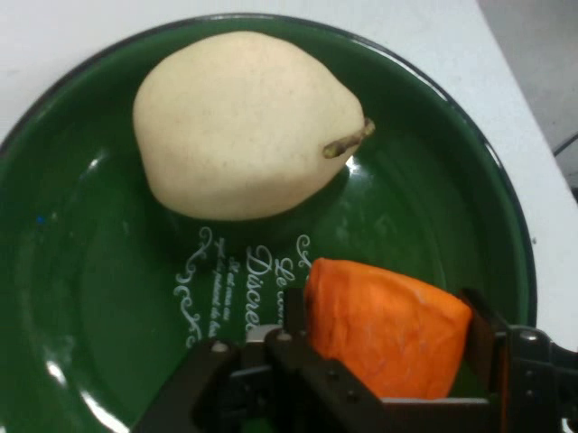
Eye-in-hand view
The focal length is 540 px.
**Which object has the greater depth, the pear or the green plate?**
The green plate

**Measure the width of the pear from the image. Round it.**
Approx. 8 cm

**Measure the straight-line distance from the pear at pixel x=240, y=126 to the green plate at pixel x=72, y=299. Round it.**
Approx. 11 cm

